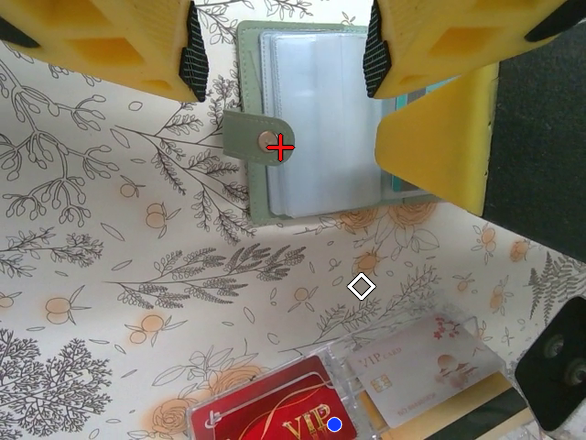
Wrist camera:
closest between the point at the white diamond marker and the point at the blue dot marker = point at the blue dot marker
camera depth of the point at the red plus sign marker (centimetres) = 16.5
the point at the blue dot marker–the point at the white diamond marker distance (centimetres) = 8.5
